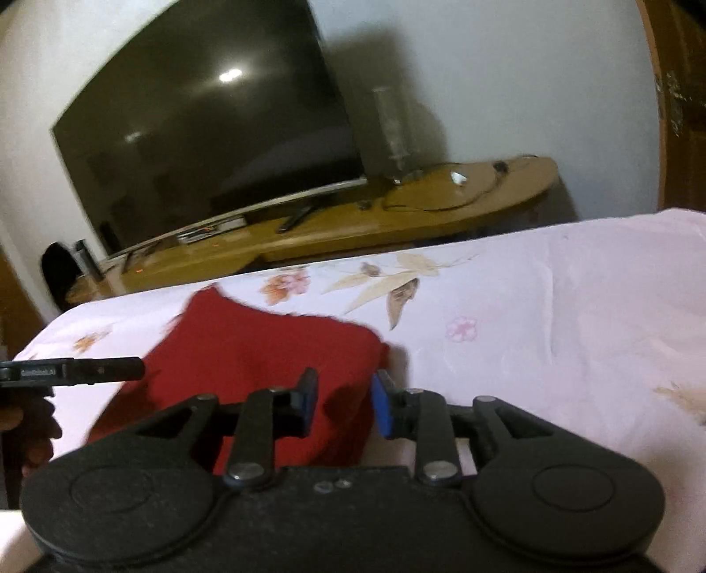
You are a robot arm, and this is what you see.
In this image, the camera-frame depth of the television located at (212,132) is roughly 756 millimeters.
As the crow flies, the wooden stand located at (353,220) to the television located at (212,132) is 472 millimeters.
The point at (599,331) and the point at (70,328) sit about 864 millimeters from each other.
